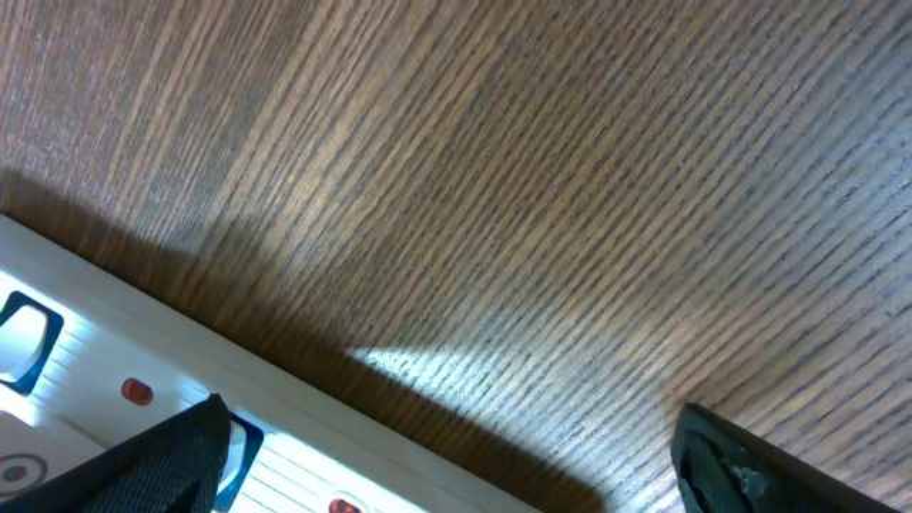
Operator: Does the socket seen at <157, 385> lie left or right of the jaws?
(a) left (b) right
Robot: (a) left
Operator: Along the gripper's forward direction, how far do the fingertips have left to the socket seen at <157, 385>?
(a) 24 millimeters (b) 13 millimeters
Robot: (b) 13 millimeters
